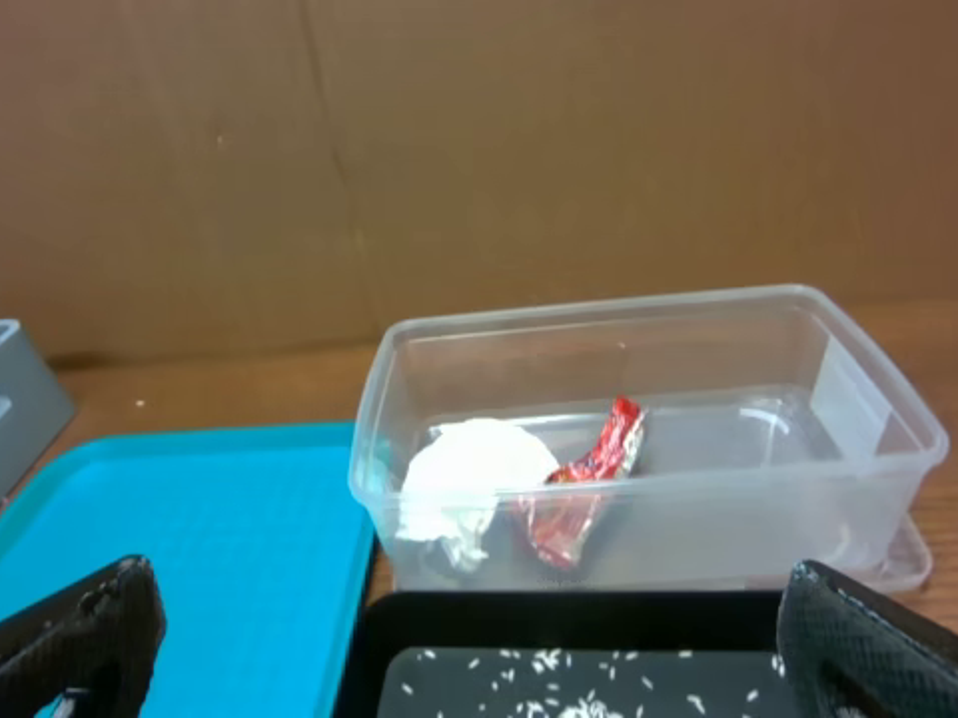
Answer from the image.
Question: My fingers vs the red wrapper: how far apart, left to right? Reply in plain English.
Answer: Lining my fingers up with the red wrapper takes a sideways move of 4.7 centimetres right.

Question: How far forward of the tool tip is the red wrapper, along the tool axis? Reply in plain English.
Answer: The forward offset of the red wrapper from the gripper's fingertips along the tool axis is 20.3 centimetres.

